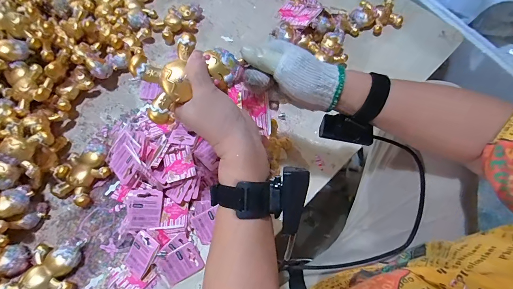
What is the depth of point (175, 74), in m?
0.278
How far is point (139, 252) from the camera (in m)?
0.415
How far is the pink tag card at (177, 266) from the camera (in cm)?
42.2
